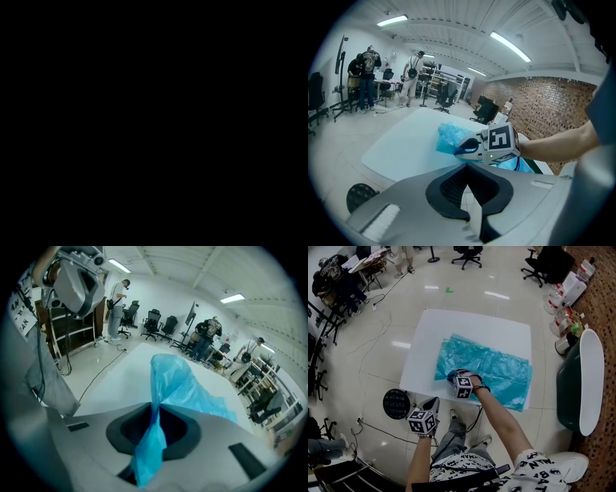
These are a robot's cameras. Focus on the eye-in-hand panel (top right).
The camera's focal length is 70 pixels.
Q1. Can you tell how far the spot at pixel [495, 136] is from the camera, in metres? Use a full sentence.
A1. From the viewpoint of this photo, the spot at pixel [495, 136] is 0.179 metres away.

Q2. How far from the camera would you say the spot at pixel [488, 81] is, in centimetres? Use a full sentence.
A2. From where the picture was taken, the spot at pixel [488, 81] is about 425.2 centimetres away.

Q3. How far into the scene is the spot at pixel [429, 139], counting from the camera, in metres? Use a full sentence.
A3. The estimated depth of the spot at pixel [429, 139] from the camera is 0.313 metres.

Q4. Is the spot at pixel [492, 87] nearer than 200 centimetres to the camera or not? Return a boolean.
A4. False

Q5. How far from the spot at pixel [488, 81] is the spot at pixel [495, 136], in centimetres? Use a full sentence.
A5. The real-world distance between the spot at pixel [495, 136] and the spot at pixel [488, 81] is approximately 524.0 centimetres.

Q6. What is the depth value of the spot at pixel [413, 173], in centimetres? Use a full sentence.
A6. The z-distance from the camera to the spot at pixel [413, 173] is 16.6 centimetres.

